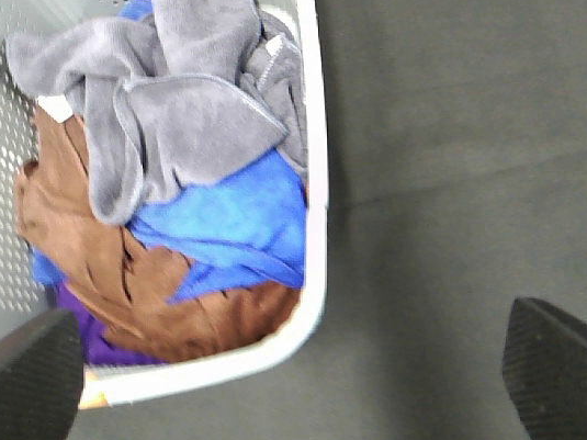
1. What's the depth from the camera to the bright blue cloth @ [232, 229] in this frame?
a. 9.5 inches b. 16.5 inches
b
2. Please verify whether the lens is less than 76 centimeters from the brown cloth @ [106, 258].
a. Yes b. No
a
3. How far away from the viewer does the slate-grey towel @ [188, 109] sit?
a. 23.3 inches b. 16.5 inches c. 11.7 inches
b
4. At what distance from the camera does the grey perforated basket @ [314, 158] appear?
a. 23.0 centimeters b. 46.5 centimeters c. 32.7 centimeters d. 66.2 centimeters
c
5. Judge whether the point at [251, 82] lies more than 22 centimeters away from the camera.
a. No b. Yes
b
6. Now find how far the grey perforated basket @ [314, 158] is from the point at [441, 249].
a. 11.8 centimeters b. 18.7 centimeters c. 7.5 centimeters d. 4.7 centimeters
b
